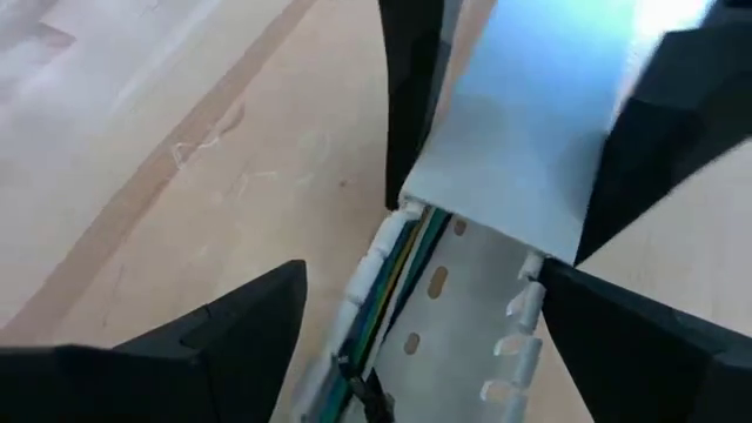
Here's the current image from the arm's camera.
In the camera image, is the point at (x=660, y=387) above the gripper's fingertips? No
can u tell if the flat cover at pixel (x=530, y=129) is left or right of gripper Right
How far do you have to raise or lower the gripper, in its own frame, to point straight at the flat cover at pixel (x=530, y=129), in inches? Up: 1.6 inches
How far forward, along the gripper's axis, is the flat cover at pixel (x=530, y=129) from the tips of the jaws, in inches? 0.7 inches
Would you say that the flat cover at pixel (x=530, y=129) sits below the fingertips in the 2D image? No
